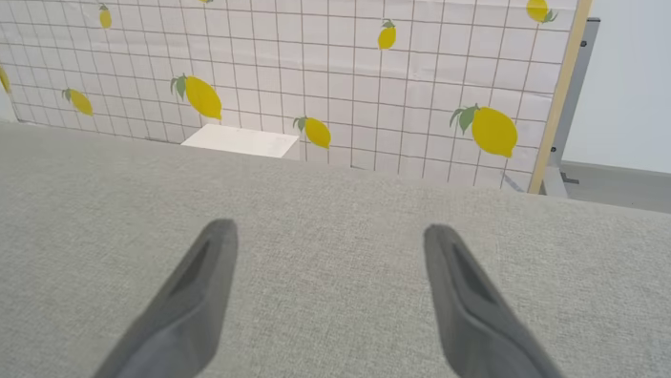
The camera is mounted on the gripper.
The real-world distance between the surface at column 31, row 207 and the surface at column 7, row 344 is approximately 14.1 cm.
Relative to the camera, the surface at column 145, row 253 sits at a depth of 29.0 cm.
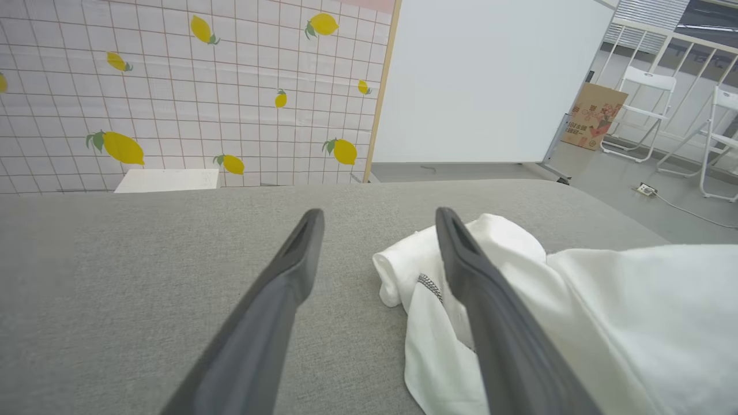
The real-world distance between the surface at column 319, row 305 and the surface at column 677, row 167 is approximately 355.5 cm.
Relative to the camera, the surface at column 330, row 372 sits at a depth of 17.8 cm.
